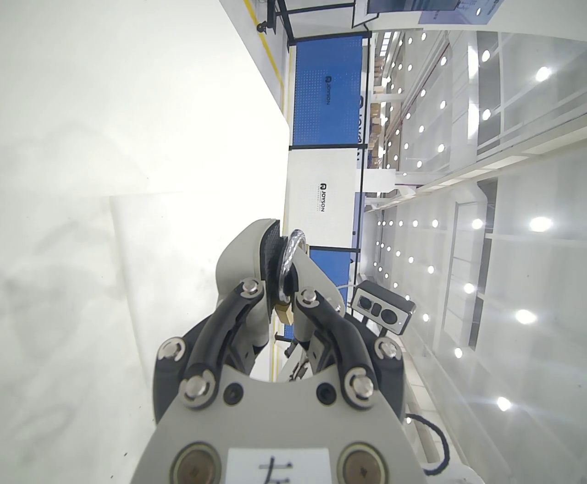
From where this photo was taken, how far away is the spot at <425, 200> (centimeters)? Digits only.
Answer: 677.1
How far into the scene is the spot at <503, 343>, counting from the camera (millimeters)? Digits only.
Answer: 4482
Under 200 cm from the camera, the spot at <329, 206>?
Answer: No
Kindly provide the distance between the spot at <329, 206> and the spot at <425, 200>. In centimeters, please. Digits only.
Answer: 528.3
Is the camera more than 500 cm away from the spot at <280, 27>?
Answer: No
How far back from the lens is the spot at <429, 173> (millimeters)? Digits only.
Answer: 6569
